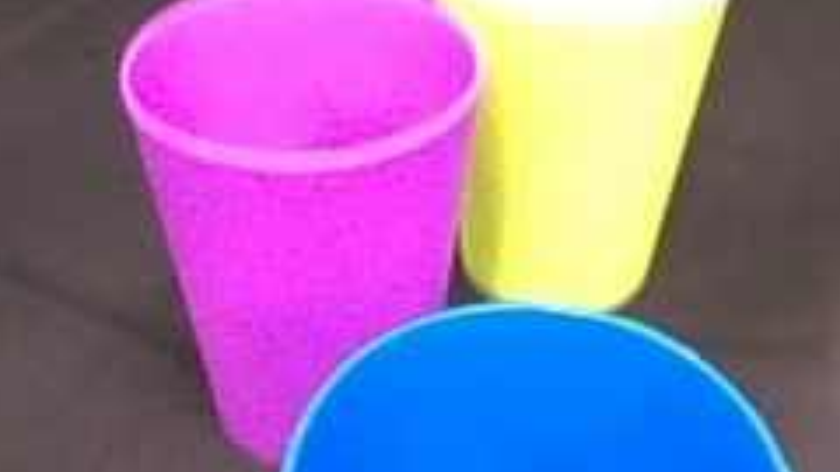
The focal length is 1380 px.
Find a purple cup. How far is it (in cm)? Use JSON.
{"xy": [299, 103], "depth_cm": 27.9}
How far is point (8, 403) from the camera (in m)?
0.288
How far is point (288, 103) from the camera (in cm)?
27.8
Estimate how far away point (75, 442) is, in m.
0.279
